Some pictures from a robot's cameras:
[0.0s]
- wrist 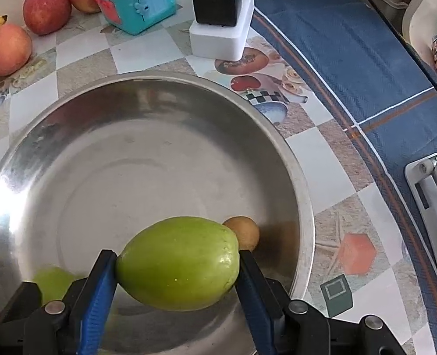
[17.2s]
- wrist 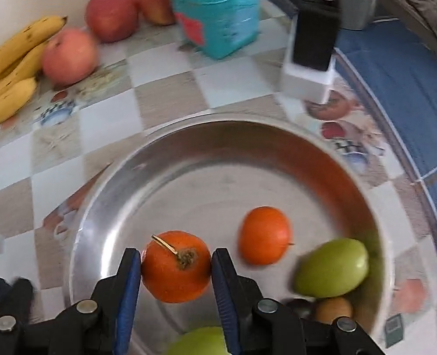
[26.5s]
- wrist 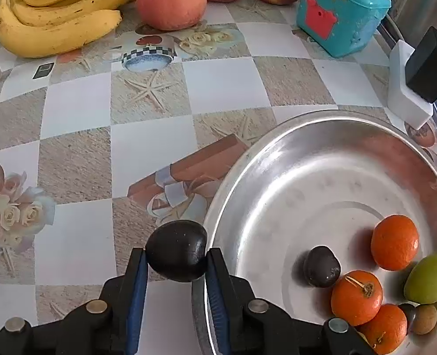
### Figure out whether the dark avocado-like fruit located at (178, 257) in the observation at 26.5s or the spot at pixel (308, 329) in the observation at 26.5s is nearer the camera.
The spot at pixel (308, 329) in the observation at 26.5s

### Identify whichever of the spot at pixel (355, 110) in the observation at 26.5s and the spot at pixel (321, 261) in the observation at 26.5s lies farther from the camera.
The spot at pixel (355, 110) in the observation at 26.5s

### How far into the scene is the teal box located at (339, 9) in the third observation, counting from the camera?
20.6 cm

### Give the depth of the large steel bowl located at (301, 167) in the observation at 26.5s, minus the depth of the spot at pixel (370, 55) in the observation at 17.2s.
-8.3 cm

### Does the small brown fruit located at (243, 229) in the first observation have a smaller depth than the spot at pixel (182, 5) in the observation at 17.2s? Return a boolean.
True

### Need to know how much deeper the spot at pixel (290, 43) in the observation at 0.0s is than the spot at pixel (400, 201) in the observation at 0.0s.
7.1 cm

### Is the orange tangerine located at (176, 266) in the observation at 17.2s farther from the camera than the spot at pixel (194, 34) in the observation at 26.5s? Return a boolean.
False

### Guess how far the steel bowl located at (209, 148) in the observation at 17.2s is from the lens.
22.0 cm

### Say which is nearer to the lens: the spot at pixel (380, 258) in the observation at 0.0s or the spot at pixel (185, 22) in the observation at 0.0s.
The spot at pixel (380, 258) in the observation at 0.0s

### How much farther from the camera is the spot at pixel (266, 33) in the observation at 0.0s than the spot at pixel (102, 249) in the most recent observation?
9.1 cm

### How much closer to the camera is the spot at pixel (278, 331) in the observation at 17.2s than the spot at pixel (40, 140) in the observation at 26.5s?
12.7 cm

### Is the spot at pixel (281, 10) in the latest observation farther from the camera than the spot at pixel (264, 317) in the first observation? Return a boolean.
True

